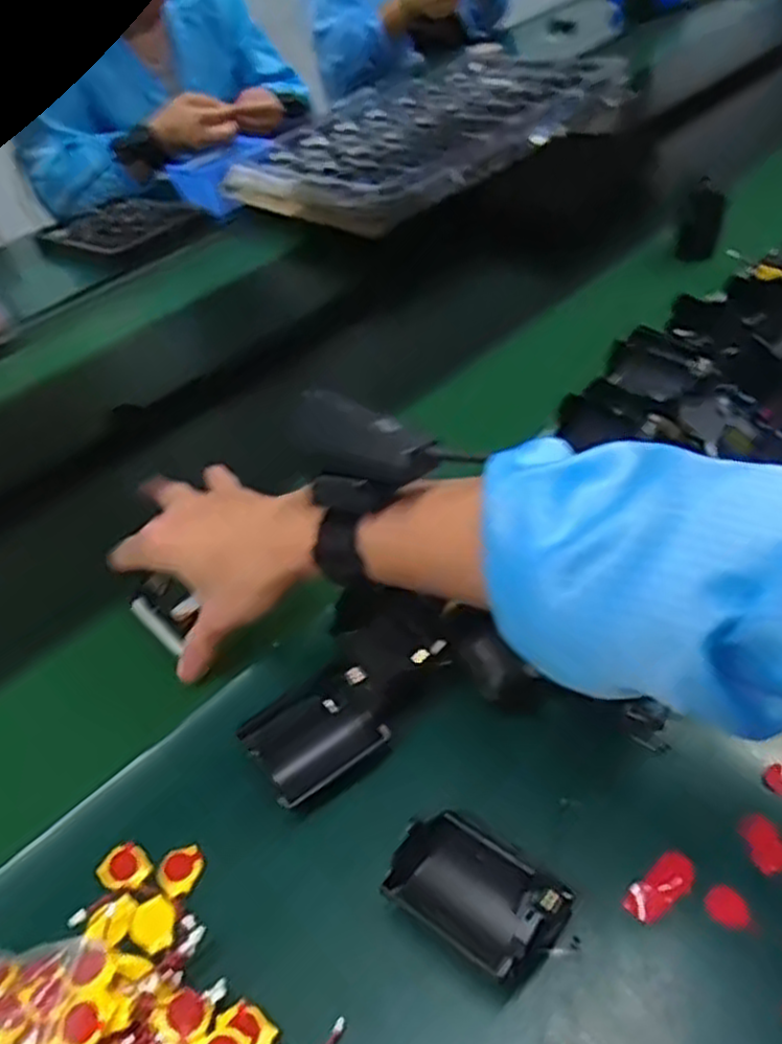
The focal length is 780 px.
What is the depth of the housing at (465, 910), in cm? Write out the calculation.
Opposite edges: (405, 835), (554, 947)
Real span ≈ 8.4 cm
Span in the image = √((554 - 405)² + (947 - 835)²) = 186 px
Distance from the camera = focal length · real span / span in the image = 780 · 8.4 / 186 = 35.2 cm
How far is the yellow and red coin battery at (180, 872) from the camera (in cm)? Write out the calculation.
Opposite edges: (181, 847), (181, 899)
Real span ≈ 2.6 cm
Span in the image = 899 - 847 = 52 px
Distance from the camera = focal length · real span / span in the image = 780 · 2.6 / 52 = 39.0 cm
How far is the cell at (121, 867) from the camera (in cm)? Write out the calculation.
Opposite edges: (105, 888), (144, 850)
Real span ≈ 2.7 cm
Span in the image = √((144 - 105)² + (888 - 850)²) = 54 px
Distance from the camera = focal length · real span / span in the image = 780 · 2.7 / 54 = 39.0 cm
